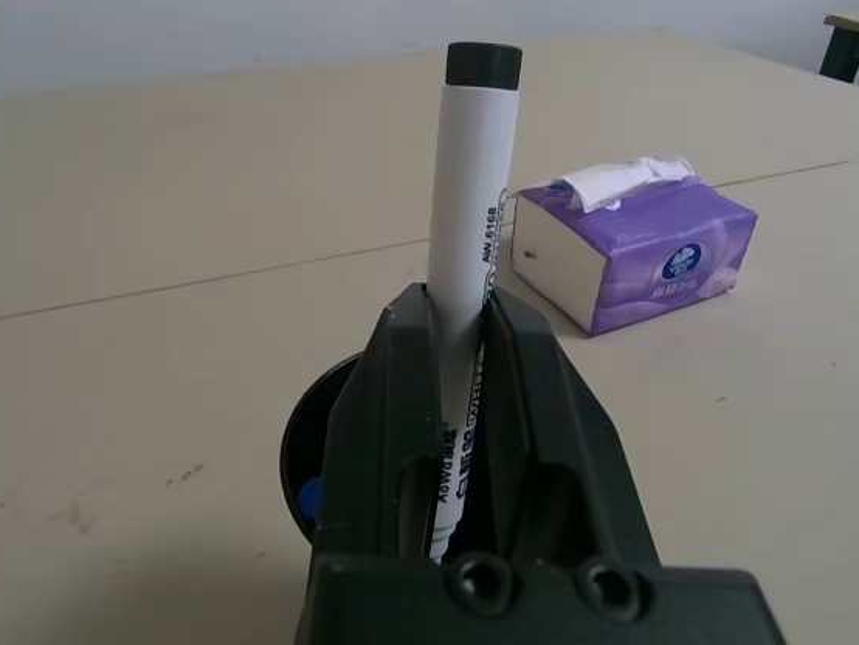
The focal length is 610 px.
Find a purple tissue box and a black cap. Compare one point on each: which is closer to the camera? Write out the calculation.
Purple tissue box: at (616, 269), depth ≈ 34.5 cm
Black cap: at (475, 64), depth ≈ 10.5 cm
Compare the depths: 10.5 < 34.5
Answer: black cap
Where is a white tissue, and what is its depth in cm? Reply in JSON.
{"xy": [599, 186], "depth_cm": 37.0}
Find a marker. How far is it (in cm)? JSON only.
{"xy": [479, 109], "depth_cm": 10.6}
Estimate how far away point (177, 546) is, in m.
0.258
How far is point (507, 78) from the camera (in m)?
0.108
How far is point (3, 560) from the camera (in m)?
0.251
